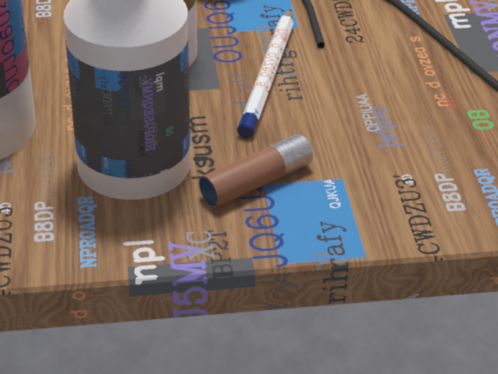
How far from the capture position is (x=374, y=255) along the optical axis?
0.643 metres

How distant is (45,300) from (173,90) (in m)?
0.125

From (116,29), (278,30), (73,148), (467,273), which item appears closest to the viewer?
(116,29)

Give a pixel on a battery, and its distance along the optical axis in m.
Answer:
(255,170), 0.670 m

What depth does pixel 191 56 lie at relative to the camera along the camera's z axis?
0.773 m

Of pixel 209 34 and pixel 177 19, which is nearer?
pixel 177 19

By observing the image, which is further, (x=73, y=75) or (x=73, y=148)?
(x=73, y=148)

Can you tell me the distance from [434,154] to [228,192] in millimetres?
128

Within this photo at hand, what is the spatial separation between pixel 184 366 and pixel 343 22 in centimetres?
99.9

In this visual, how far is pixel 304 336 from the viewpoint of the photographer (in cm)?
178.5

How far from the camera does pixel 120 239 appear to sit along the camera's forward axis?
649mm

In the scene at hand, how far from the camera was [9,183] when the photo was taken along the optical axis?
0.683 m

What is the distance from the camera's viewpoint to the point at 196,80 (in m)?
0.762

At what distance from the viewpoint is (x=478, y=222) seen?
2.178ft

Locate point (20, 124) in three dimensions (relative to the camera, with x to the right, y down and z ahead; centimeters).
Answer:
(-12.9, -3.5, 69.9)

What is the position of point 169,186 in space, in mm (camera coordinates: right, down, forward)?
(-44, 0, 678)

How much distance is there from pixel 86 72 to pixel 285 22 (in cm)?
20.5

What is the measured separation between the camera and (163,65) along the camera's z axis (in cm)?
62.7
